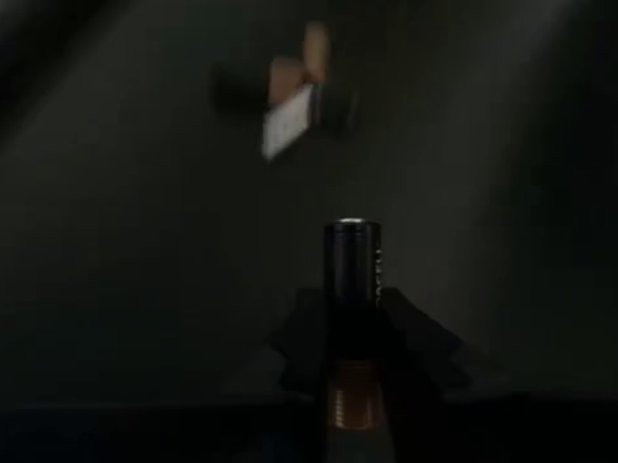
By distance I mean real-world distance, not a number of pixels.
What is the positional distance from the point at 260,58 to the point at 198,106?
0.155ft

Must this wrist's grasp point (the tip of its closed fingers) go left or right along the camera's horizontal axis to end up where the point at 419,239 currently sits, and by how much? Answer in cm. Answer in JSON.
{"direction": "right", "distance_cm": 4.6}

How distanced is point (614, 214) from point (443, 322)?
0.116 m

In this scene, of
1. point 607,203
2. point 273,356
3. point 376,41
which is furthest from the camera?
point 376,41

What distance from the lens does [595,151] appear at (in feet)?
0.773

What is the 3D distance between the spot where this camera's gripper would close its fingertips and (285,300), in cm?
9.3

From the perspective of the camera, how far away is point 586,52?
0.850 ft

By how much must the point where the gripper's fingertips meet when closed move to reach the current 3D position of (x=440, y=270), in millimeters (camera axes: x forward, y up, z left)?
(98, 0, -56)

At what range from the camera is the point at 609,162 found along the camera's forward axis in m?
0.234

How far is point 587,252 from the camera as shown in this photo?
0.706 ft

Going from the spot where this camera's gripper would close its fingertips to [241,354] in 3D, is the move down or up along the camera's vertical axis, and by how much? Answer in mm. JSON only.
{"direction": "down", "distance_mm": 36}

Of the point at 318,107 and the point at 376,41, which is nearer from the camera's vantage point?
the point at 318,107

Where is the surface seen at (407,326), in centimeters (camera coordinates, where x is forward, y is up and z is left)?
(8.1, -1.8, -1.9)

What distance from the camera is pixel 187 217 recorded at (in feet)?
0.687

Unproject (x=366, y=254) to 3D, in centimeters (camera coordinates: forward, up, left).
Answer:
(9.6, -0.5, -1.3)

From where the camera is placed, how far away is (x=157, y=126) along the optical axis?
0.740ft

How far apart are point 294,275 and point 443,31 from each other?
0.591ft

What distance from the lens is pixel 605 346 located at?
19.9 cm

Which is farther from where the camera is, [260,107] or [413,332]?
[260,107]

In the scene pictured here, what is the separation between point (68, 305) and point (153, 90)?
4.84 inches

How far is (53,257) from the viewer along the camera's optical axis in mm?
199

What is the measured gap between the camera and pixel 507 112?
241 mm

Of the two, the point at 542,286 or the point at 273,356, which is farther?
the point at 542,286

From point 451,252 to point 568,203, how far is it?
74mm

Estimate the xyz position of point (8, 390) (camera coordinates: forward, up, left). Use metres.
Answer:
(0.179, -0.069, 0.131)

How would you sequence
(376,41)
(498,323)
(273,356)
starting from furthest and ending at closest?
(376,41), (498,323), (273,356)

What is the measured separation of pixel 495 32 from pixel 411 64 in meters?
0.062
